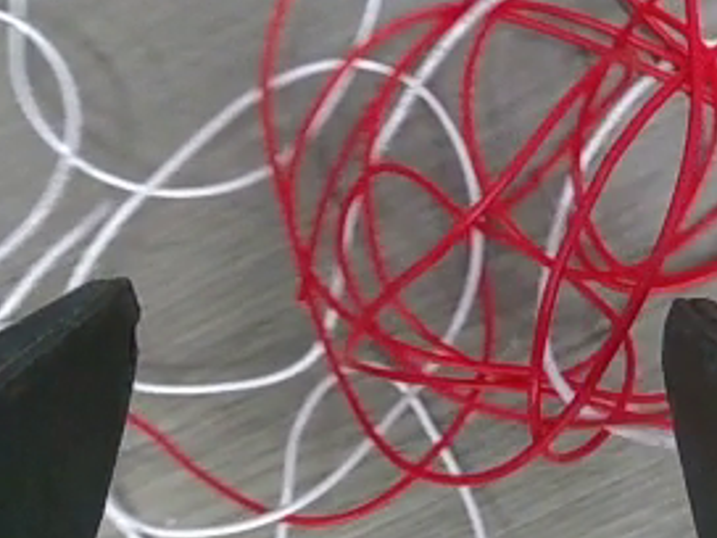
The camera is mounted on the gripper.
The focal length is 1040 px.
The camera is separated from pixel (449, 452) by 8.7 inches.
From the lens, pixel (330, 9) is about 8.2 inches away.
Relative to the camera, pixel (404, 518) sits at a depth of 8.8 inches.
